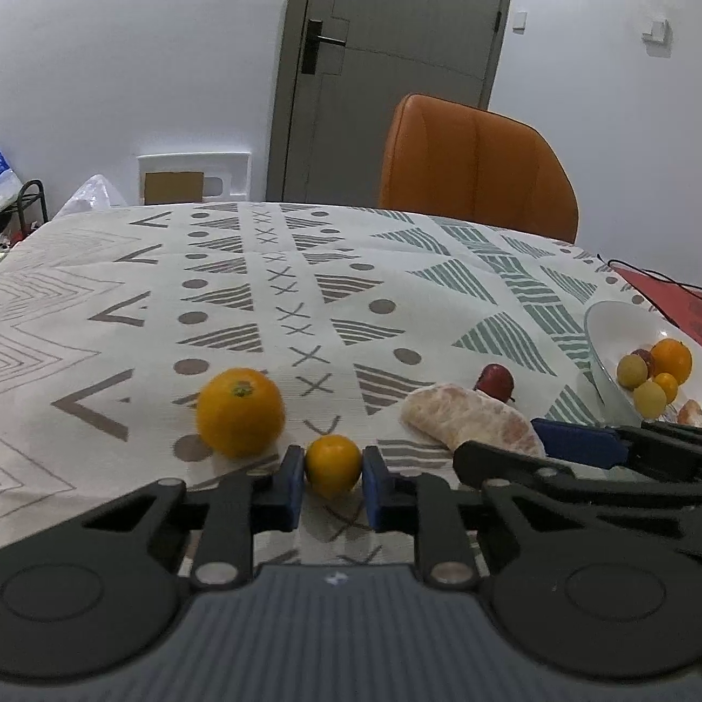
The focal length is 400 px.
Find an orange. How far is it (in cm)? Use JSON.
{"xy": [238, 410], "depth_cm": 15.6}
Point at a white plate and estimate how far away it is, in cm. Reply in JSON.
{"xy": [616, 328], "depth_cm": 27.2}
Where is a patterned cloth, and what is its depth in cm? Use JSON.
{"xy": [53, 396], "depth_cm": 16.9}
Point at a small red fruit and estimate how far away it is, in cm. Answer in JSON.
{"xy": [494, 381], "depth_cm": 20.8}
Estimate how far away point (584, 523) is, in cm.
6.8
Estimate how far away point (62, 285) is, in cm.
25.2
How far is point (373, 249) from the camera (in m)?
0.348
